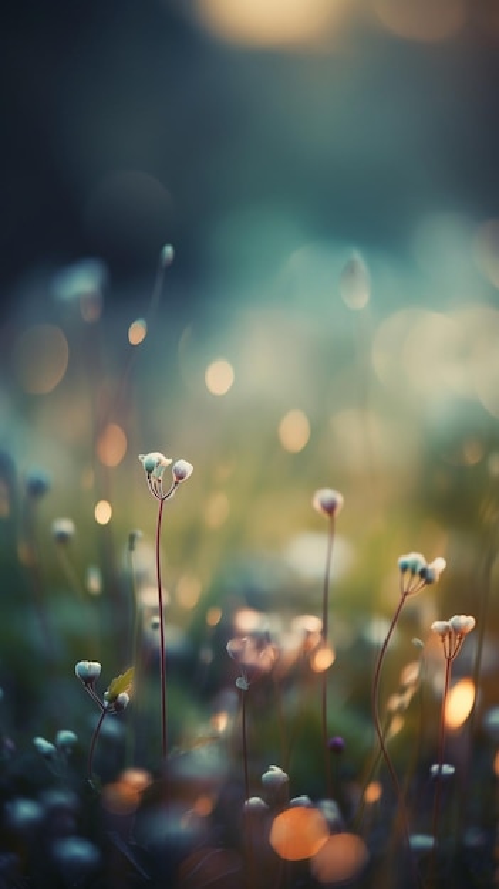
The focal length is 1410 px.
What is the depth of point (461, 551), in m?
0.435
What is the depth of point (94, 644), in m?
0.396
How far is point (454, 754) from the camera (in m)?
0.365
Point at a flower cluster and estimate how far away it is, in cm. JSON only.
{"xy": [158, 473], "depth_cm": 28.9}
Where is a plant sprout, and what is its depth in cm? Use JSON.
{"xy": [162, 494], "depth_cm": 31.2}
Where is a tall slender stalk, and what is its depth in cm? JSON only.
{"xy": [162, 632], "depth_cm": 28.6}
